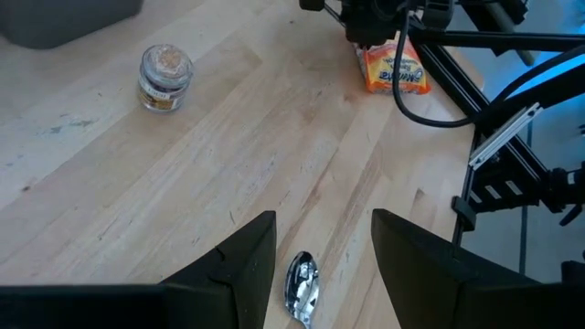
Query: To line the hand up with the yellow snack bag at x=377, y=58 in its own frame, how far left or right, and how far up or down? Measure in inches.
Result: Right: 4.3 inches; up: 2.3 inches.
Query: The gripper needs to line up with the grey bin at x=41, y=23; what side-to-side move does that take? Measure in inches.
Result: Left: 7.8 inches.
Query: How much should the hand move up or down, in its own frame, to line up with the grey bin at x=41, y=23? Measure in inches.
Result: Up: 3.2 inches.
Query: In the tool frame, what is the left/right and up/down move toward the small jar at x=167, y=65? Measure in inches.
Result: Left: 4.4 inches; up: 2.0 inches.
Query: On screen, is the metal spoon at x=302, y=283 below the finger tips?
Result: Yep.
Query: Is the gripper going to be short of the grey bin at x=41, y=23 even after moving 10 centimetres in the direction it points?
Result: Yep.
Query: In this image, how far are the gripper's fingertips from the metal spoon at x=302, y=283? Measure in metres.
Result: 0.182 metres.
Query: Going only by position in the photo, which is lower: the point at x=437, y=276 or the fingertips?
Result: The point at x=437, y=276.
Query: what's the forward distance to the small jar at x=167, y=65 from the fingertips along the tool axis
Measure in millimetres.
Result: 150 millimetres.
